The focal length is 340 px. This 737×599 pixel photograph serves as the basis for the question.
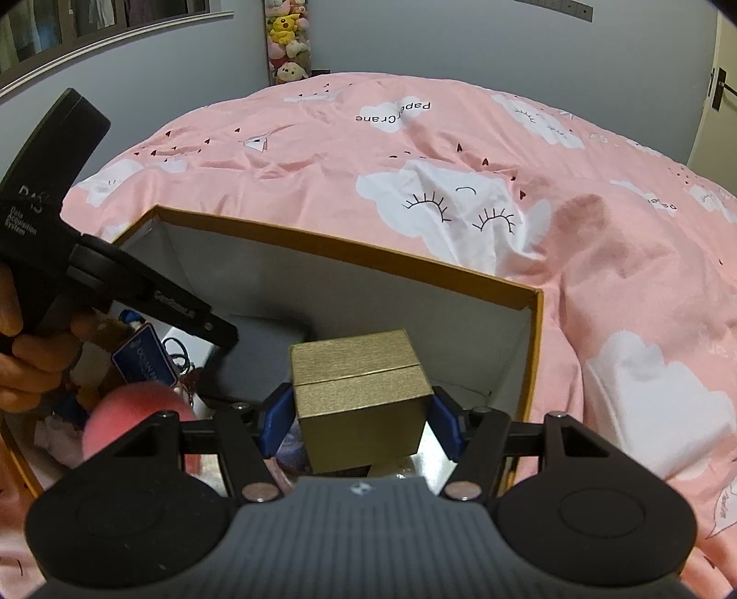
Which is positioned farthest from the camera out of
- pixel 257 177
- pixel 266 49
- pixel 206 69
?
pixel 266 49

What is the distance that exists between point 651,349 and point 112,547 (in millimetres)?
282

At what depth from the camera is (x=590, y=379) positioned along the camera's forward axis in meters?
0.202

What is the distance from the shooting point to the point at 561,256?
0.300 m

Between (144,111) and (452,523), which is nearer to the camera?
(452,523)

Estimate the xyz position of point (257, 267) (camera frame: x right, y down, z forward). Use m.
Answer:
(-0.076, -0.032, 0.243)

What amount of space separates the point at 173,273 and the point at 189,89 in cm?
165.2

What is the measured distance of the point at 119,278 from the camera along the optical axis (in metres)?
0.115

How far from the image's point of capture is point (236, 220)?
21.7cm

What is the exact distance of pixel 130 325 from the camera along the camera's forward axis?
7.95 inches

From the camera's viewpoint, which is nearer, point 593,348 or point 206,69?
point 593,348

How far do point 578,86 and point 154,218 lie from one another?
1996 mm

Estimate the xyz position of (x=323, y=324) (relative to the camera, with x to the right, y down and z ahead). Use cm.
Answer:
(-2.9, 1.0, 26.1)

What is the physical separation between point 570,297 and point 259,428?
277 millimetres

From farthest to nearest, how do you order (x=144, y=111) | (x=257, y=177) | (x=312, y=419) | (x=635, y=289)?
1. (x=144, y=111)
2. (x=257, y=177)
3. (x=635, y=289)
4. (x=312, y=419)

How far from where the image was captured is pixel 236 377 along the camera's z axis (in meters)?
0.232

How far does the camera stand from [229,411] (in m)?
0.097

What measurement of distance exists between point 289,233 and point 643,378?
0.831 ft

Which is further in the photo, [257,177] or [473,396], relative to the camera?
[257,177]

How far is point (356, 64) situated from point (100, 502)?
7.371 ft

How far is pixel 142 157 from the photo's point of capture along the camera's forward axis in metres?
0.531

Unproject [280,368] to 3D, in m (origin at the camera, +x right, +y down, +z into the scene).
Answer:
(-0.057, 0.040, 0.236)

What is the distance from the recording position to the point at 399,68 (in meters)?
1.632
